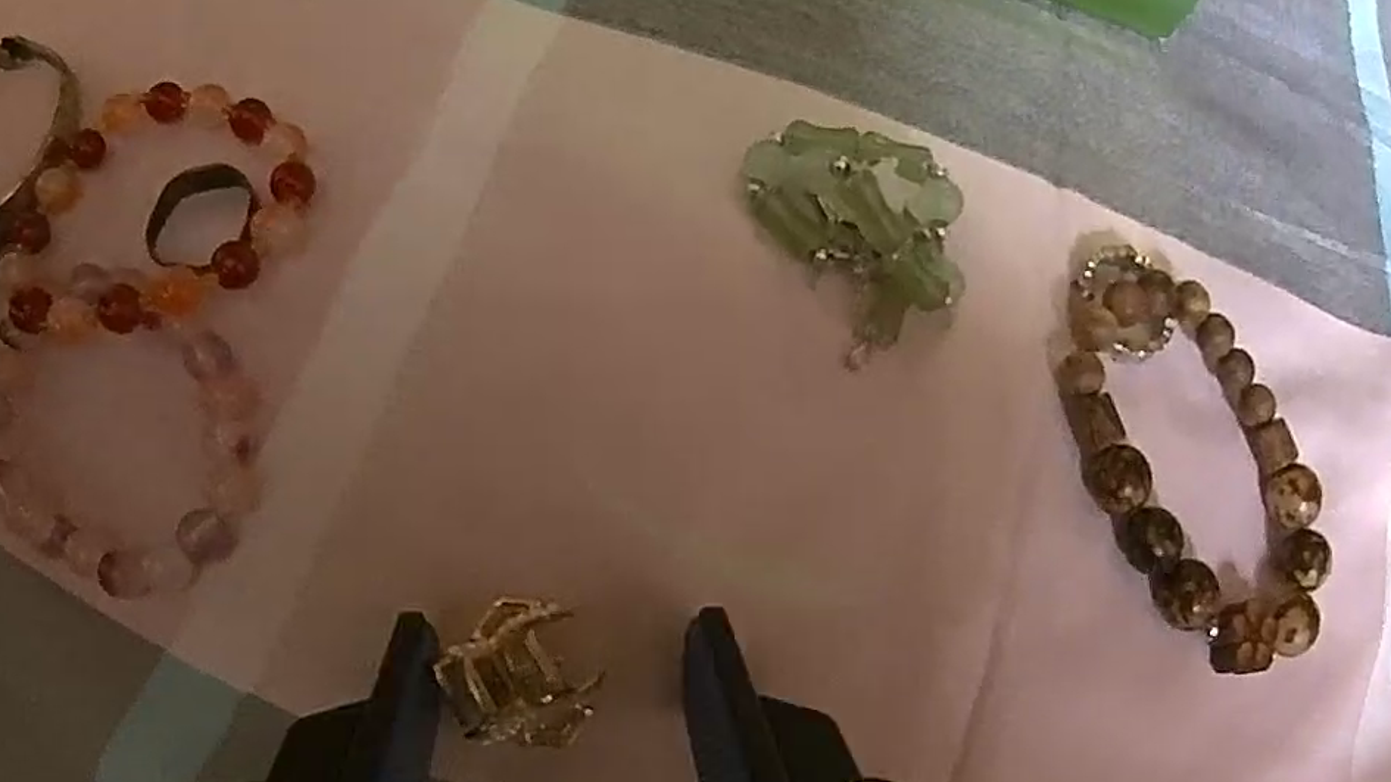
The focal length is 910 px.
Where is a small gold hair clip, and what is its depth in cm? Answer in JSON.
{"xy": [504, 682], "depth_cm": 12.0}
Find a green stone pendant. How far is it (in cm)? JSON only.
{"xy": [839, 196], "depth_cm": 14.0}
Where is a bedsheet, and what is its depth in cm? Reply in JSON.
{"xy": [495, 90], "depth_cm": 15.6}
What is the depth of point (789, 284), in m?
0.144
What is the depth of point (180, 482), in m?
0.135
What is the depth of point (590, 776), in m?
0.122
